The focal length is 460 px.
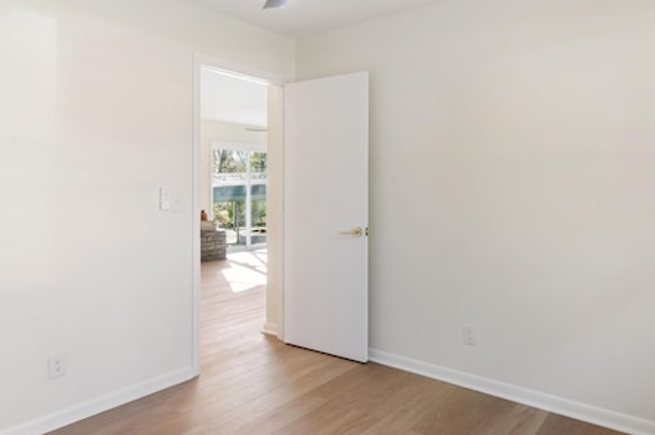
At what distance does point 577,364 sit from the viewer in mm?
2491

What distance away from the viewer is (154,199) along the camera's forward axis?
9.79 ft

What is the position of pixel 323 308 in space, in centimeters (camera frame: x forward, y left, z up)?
(359, 2, -70)

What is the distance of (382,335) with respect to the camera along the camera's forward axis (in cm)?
339

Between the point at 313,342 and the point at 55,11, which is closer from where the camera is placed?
the point at 55,11

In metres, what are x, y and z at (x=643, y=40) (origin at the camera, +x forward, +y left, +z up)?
(2.18, -1.63, 0.91)

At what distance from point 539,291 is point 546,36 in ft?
4.87

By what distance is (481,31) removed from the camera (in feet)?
9.04

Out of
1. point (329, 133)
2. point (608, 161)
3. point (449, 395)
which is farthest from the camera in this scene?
point (329, 133)

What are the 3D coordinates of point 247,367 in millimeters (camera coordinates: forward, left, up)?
(3361, 549, -1050)

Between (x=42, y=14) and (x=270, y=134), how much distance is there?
1.81 metres

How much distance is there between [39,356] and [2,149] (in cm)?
107

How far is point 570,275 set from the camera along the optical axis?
2.49m

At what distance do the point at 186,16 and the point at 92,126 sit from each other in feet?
3.19

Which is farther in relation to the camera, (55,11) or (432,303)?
(432,303)

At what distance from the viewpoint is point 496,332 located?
280cm

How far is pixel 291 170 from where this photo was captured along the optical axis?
147 inches

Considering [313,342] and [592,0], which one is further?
[313,342]

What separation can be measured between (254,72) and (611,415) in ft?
10.5

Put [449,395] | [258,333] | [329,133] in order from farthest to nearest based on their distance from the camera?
1. [258,333]
2. [329,133]
3. [449,395]

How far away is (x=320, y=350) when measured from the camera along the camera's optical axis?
3.62 meters

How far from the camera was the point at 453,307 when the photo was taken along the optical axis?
118 inches

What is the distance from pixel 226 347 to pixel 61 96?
2156 mm
